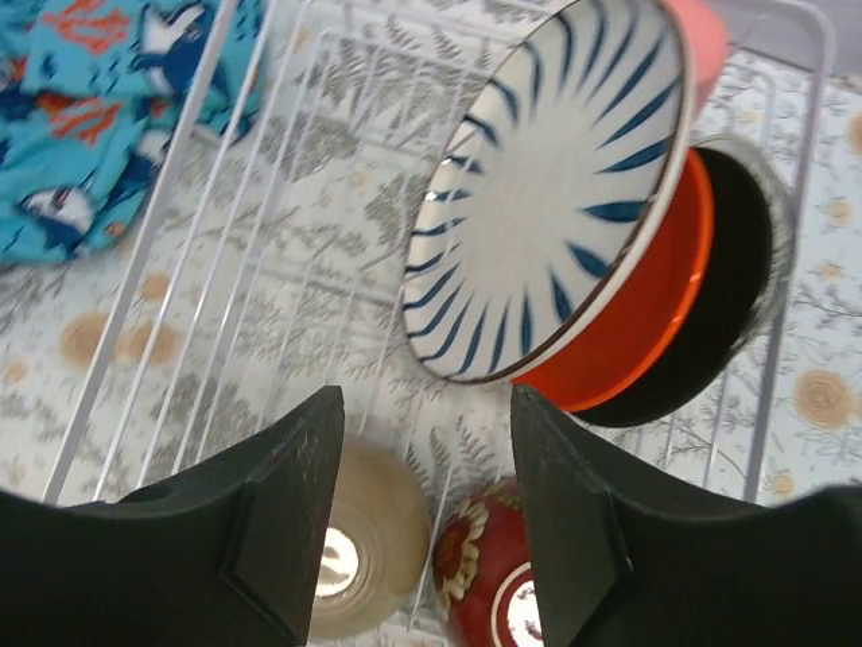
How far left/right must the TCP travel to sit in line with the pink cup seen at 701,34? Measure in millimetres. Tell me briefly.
Close to 130 mm to the right.
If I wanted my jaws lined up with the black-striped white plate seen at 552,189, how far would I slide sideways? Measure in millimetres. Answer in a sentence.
It's 58 mm to the right.
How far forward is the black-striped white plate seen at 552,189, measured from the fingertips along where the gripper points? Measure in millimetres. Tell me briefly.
132 mm forward.
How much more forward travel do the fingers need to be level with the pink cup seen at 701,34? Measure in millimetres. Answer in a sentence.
That'd be 189 mm.
